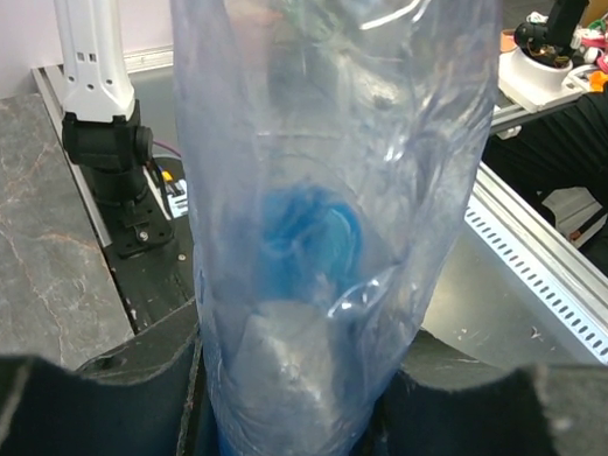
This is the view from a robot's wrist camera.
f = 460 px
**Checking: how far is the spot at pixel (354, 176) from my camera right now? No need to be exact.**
7 cm

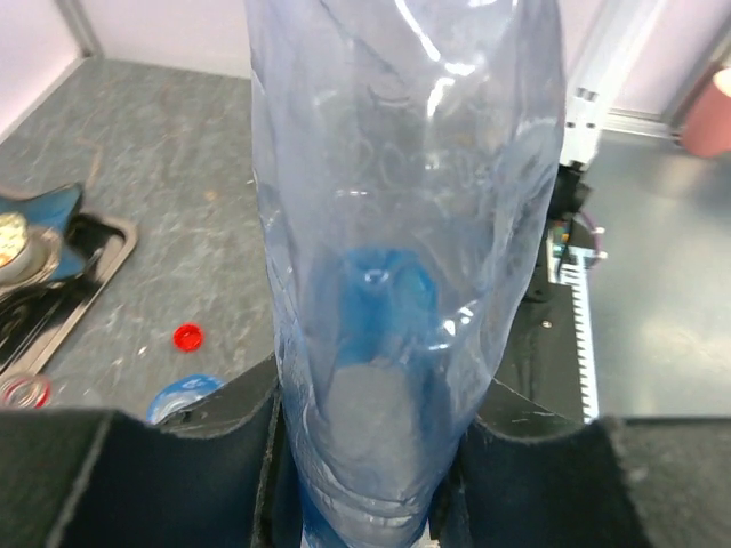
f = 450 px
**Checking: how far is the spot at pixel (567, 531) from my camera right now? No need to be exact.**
4 cm

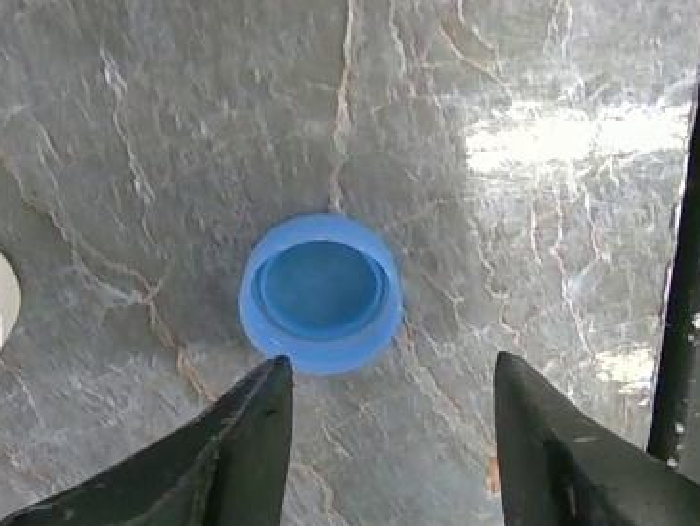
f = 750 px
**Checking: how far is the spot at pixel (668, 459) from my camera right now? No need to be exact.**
19 cm

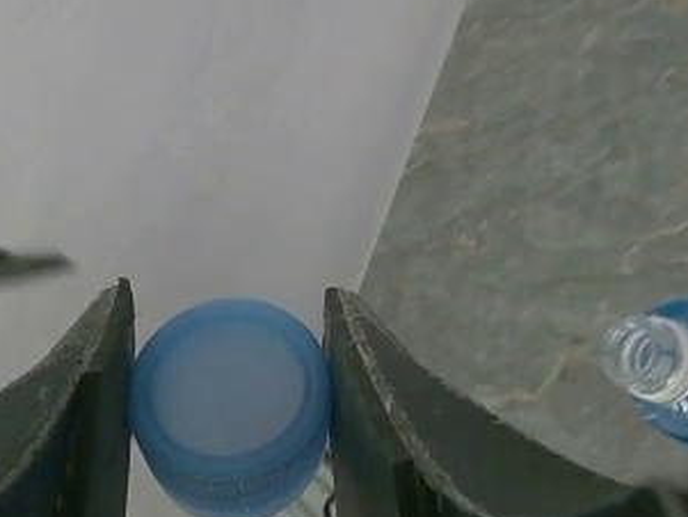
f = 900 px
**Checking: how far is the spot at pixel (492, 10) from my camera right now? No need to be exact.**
83 cm

